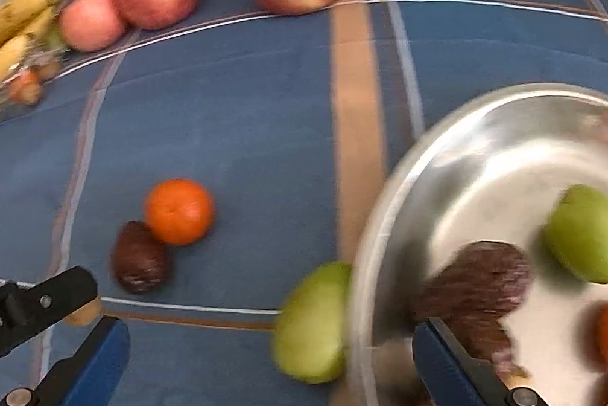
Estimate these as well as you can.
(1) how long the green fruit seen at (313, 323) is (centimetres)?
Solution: About 4.7 cm.
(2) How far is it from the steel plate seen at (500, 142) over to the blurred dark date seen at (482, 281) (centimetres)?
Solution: Just about 7.7 cm.
